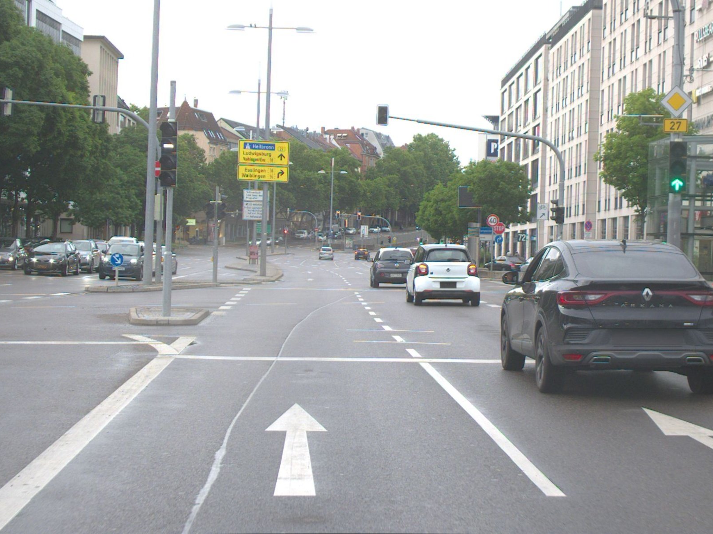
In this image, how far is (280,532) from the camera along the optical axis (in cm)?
827

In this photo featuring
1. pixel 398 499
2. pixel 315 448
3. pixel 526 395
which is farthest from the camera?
pixel 526 395

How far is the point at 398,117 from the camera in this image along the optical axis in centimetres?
5438

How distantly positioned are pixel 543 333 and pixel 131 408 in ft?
14.9

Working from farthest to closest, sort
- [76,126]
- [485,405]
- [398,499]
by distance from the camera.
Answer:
1. [76,126]
2. [485,405]
3. [398,499]

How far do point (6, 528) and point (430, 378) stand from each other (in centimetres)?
913

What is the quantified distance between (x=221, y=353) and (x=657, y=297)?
751 cm

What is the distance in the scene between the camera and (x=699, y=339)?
14.2m

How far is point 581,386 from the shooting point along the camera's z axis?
14.4 metres

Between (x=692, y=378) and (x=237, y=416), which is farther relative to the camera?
(x=692, y=378)

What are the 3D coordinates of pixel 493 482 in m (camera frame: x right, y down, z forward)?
(0.89, 1.39, 9.94)

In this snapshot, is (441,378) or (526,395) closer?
(526,395)

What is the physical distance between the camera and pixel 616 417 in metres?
13.7

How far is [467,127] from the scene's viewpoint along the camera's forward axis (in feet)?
179

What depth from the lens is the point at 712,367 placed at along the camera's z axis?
1420cm

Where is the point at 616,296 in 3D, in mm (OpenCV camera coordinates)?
(2417, 276, 14255)

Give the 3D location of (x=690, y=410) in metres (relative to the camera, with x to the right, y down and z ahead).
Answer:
(3.10, 1.32, 14.27)

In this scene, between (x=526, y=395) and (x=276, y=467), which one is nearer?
(x=276, y=467)

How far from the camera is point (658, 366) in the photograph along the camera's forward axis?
14165mm

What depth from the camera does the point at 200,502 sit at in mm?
9251

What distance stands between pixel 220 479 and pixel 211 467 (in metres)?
0.40

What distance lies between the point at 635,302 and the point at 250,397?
3.86 metres

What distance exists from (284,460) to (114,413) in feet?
10.0
